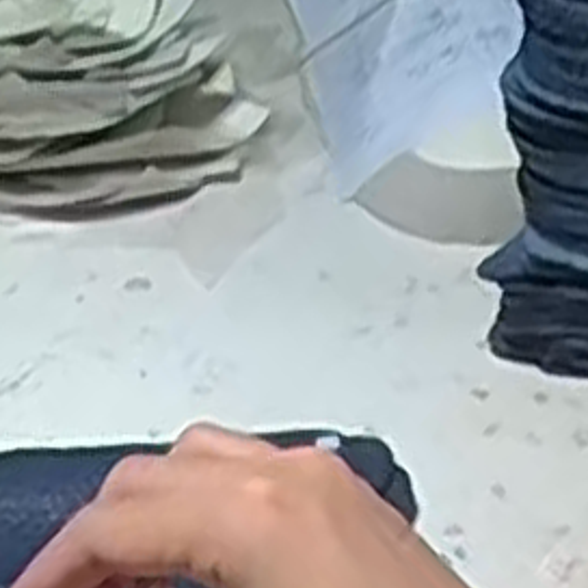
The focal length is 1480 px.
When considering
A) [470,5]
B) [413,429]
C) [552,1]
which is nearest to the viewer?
[552,1]

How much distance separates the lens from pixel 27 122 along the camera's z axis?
2.050 feet

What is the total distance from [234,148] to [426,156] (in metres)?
0.096

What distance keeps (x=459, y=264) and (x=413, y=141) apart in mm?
61

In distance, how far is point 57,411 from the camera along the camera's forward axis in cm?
54.5

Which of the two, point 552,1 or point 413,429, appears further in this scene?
point 413,429

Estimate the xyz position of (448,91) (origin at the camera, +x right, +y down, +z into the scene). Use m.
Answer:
(0.065, -0.084, 0.630)

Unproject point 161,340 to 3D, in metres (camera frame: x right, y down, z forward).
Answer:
(-0.051, 0.018, 0.576)

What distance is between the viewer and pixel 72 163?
2.141 ft

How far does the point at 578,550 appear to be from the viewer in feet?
1.545

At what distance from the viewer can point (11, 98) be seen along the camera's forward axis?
0.617m

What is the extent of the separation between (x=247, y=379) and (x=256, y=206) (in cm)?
11.0

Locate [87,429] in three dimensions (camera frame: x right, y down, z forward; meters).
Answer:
(-0.075, 0.049, 0.538)

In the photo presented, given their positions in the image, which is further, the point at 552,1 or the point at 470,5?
the point at 470,5

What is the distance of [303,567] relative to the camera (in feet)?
1.039

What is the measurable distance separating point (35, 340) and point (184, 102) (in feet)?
0.518

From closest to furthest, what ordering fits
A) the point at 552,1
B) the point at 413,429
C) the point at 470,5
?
the point at 552,1 → the point at 413,429 → the point at 470,5

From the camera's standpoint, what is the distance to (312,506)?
1.068 feet

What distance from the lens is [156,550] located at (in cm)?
32.9

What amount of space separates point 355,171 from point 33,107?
0.446ft

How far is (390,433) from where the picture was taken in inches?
20.55

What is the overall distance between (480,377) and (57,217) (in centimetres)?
20.6
